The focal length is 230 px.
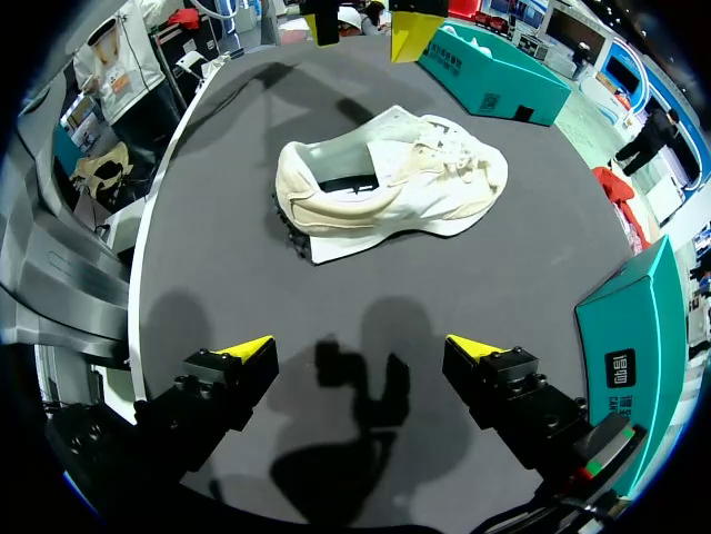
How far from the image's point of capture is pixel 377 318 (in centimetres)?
23.0

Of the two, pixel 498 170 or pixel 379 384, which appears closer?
pixel 379 384

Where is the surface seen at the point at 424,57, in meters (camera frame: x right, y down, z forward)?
(0.169, -0.519, 0.437)

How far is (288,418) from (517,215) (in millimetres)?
384

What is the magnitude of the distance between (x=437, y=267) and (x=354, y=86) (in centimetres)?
41.2

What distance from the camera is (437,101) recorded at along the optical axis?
1.276ft

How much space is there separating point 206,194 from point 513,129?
59.3 cm

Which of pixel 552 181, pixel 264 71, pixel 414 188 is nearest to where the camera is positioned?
pixel 414 188

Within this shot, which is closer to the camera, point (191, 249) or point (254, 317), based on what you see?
point (254, 317)

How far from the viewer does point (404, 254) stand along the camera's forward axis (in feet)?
0.84

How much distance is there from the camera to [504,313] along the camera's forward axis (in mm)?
230

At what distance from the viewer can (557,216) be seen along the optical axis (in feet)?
0.94

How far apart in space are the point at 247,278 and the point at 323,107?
12.95 inches

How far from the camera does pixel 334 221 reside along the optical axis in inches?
7.73

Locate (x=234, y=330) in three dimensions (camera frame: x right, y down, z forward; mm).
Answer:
(-136, 82, 221)

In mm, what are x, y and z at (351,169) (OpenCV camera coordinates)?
(-10, -91, 239)

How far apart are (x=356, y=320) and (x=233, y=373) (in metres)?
0.17

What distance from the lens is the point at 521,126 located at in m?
0.38

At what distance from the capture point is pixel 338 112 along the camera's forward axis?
1.182ft

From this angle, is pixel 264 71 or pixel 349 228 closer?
pixel 349 228

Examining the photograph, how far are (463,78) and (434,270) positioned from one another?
1.349 ft

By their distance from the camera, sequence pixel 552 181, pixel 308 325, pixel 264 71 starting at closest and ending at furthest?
pixel 308 325 → pixel 552 181 → pixel 264 71

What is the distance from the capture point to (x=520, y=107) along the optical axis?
350 millimetres
